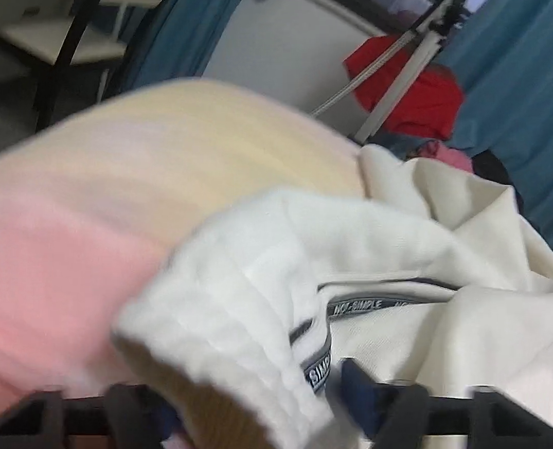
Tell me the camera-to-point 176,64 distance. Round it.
1.6 m.
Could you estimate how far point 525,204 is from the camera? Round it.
Roughly 1.6 m from the viewpoint.
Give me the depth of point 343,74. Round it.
1.6 m.
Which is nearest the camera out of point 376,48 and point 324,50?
Point 376,48 is in front.
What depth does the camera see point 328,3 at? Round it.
1.5 m or so.
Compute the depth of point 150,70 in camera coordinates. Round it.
Around 1.6 m.
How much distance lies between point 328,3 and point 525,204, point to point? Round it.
I'd say 1.3 m.
